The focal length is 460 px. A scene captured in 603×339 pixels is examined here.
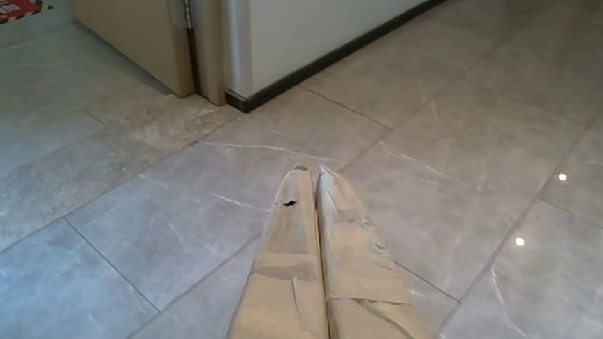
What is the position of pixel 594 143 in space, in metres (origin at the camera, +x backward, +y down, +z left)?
(-1.342, -0.070, -0.824)

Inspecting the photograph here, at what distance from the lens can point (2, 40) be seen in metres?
1.74

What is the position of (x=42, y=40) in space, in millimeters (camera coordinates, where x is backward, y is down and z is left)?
(-1738, -503, 1015)

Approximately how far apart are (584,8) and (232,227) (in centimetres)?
199.3

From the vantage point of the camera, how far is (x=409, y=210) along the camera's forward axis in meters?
1.09

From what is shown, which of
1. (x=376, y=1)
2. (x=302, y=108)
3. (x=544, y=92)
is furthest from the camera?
(x=376, y=1)

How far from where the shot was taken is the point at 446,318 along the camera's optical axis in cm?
86.4

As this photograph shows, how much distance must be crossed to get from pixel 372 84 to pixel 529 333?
3.056 feet

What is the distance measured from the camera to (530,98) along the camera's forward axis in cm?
152.2

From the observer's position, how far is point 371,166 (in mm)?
1214

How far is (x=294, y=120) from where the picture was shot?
1362 millimetres

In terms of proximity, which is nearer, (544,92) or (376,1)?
(544,92)

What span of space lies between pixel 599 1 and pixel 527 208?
5.295 feet

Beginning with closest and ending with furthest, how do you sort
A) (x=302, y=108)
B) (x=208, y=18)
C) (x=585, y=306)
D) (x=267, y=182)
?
1. (x=585, y=306)
2. (x=267, y=182)
3. (x=208, y=18)
4. (x=302, y=108)

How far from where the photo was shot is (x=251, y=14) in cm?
122.1

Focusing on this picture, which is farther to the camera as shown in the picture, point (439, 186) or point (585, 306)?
point (439, 186)

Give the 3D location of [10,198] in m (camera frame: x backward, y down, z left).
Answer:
(-1.050, 0.070, 0.709)

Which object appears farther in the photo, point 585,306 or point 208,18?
point 208,18

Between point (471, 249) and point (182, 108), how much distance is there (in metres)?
0.91

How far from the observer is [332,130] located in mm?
1331

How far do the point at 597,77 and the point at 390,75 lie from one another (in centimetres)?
71.0

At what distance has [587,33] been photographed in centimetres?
193.5

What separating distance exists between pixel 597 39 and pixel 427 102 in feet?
3.01
